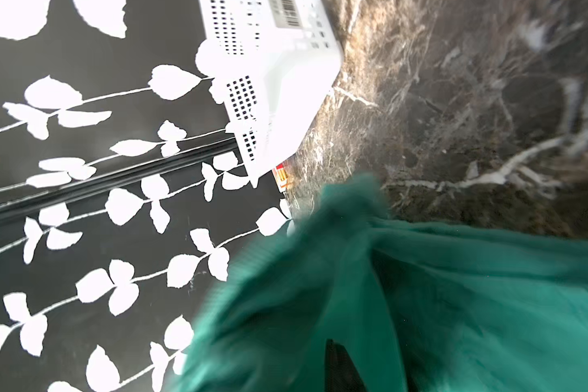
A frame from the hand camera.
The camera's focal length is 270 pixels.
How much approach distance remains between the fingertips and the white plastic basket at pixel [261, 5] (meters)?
About 0.228 m.
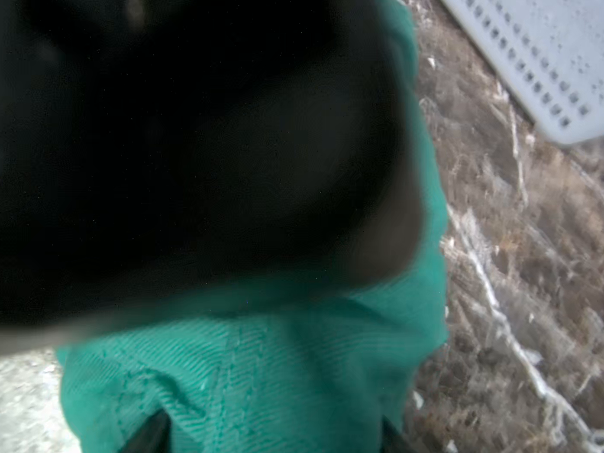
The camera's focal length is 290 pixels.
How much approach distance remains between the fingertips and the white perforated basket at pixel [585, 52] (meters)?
About 0.166 m.
